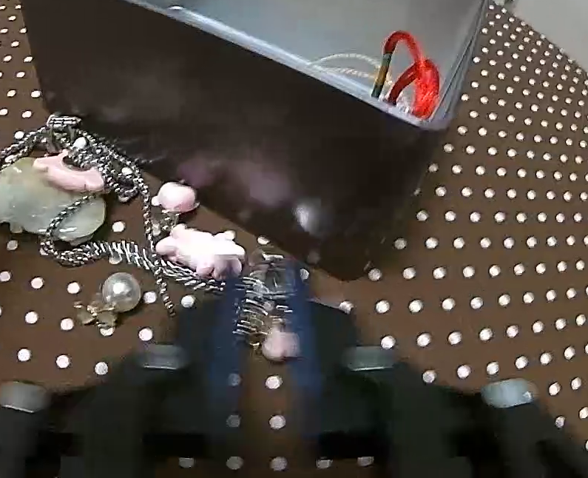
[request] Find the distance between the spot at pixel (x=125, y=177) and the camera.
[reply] I'd say 14.6 cm.
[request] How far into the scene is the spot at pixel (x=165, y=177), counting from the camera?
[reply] About 14.8 cm.
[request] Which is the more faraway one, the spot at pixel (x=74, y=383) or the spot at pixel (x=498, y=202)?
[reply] It's the spot at pixel (x=498, y=202).
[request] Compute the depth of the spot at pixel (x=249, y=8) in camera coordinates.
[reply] The spot at pixel (x=249, y=8) sits about 18.6 cm away.
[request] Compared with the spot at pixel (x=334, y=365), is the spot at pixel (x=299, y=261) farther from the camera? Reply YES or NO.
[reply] YES
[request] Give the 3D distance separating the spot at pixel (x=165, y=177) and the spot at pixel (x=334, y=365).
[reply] I get 9.1 cm.
